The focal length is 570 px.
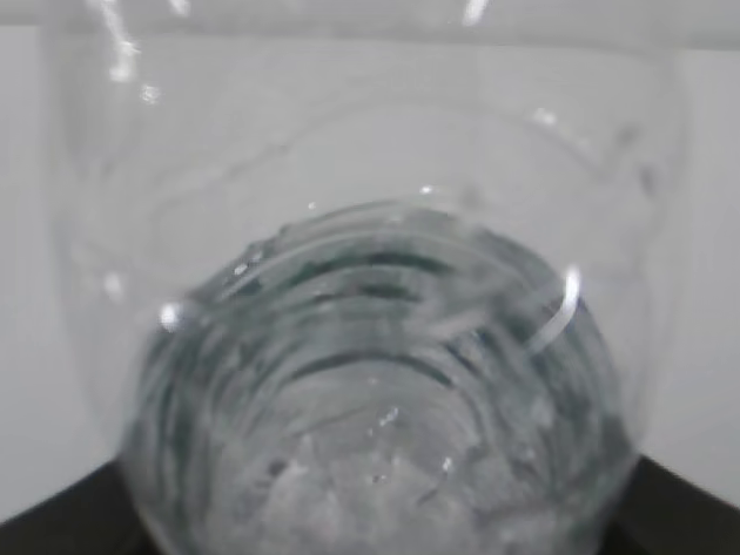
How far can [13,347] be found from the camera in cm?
20.2

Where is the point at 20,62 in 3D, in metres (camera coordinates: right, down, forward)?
(-0.228, -0.140, 0.376)

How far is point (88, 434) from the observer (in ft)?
0.58

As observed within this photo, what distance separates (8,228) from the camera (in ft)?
0.82

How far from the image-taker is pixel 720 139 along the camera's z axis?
280 mm

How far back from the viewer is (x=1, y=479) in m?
0.17

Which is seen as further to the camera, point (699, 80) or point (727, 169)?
point (699, 80)

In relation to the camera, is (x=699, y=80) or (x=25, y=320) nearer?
(x=25, y=320)

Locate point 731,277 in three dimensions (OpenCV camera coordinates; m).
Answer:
(0.132, 0.000, 0.212)

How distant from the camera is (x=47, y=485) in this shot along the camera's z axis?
0.17 metres

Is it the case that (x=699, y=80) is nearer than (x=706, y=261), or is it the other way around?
(x=706, y=261)

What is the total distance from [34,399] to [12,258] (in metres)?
0.08

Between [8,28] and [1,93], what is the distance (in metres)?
0.11

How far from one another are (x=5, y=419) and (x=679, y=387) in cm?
20.7

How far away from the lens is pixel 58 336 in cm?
20.5

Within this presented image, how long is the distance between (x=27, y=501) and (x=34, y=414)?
0.03m

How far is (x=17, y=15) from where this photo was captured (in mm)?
420

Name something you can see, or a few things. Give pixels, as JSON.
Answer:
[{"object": "bottle", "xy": [372, 349]}]
